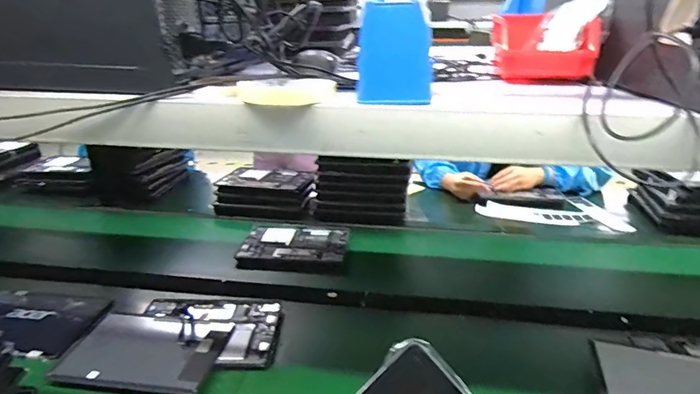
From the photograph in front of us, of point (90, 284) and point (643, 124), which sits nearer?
point (643, 124)

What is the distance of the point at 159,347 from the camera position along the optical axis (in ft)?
2.442

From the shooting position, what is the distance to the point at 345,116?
0.408 metres

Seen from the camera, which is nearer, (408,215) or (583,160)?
(583,160)

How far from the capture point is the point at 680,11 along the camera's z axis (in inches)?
14.86

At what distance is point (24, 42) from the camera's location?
2.072ft

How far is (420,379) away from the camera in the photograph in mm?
616

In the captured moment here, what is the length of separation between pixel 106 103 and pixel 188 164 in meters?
1.139

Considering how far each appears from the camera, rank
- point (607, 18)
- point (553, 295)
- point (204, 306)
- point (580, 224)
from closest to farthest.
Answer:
point (607, 18)
point (204, 306)
point (553, 295)
point (580, 224)

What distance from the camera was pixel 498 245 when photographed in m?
1.151

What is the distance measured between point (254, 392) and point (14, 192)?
52.84 inches

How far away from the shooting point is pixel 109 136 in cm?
46.0

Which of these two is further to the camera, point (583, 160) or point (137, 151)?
point (137, 151)

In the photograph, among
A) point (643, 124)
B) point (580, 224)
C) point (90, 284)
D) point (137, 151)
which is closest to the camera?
point (643, 124)

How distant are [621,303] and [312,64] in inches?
36.17

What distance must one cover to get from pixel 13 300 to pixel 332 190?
756 millimetres

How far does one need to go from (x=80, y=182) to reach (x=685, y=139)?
1635 mm

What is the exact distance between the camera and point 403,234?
46.21 inches

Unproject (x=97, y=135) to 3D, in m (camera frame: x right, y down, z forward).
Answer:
(-0.264, -0.065, 0.456)

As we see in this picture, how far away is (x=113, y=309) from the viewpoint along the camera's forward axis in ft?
2.803

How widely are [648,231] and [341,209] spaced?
81.8 centimetres

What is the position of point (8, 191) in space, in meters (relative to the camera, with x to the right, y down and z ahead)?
(-1.182, -0.021, 1.513)

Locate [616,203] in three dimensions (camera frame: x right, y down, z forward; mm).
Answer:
(887, 21, 1461)
